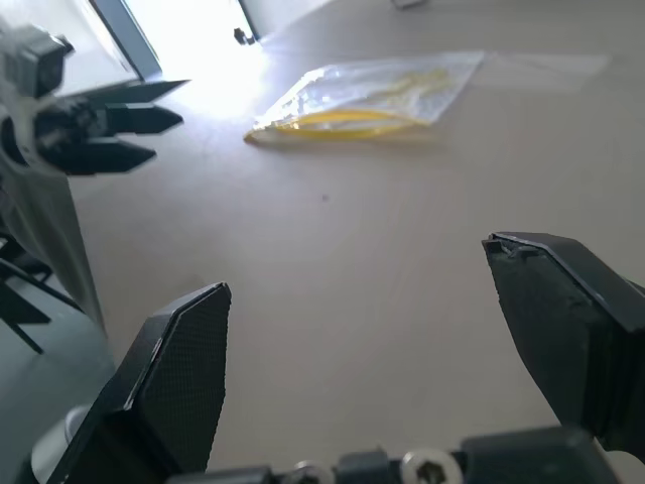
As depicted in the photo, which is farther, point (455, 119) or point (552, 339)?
point (455, 119)

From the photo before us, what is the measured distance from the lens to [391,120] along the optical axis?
1.175 ft

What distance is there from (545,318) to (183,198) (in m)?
0.366

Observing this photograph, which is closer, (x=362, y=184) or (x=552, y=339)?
(x=552, y=339)

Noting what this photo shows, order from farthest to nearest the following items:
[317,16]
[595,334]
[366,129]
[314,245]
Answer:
1. [317,16]
2. [366,129]
3. [314,245]
4. [595,334]

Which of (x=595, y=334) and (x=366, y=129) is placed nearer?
(x=595, y=334)

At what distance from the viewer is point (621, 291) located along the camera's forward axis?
0.204ft

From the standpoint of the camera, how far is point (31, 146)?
33.4 cm

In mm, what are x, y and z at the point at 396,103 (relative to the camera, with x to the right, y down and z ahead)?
(75, -132, 386)

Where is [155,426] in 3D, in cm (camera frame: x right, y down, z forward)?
(-2.6, 3.0, 6.3)

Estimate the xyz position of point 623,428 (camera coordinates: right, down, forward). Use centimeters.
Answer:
(4.8, 3.0, 6.2)

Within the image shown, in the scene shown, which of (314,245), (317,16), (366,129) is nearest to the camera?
(314,245)

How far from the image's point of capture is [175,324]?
0.076 meters

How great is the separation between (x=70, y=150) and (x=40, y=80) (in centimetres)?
6.0

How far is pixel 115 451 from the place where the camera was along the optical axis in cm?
6.0

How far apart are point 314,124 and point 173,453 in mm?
364

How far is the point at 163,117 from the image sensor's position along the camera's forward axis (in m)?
0.385

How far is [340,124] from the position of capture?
377 millimetres

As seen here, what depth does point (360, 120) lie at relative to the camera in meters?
0.369

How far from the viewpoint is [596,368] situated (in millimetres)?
62

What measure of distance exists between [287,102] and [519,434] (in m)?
0.479

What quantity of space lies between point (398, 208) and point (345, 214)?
0.038 meters

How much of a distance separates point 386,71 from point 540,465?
0.468 meters
